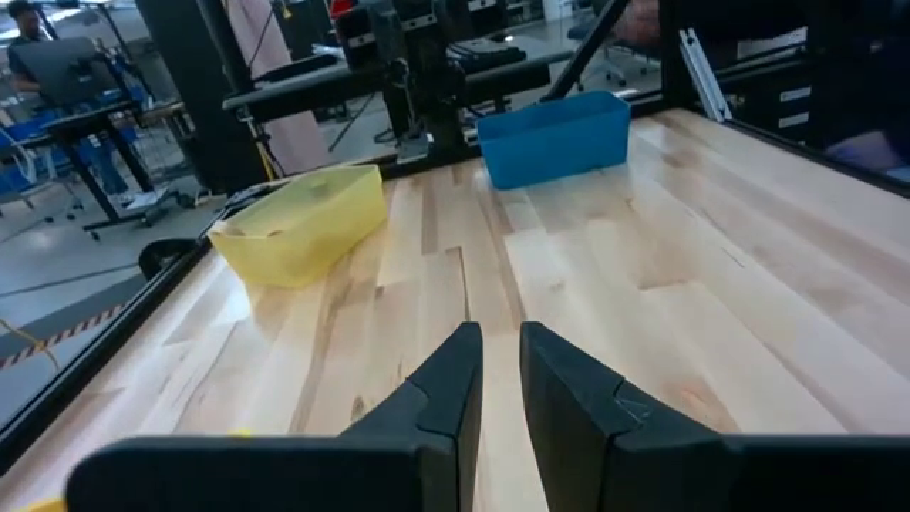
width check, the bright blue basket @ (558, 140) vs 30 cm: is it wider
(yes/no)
no
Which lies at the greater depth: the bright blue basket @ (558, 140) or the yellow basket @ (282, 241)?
the bright blue basket
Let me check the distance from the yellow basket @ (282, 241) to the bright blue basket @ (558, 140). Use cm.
~33.4 cm
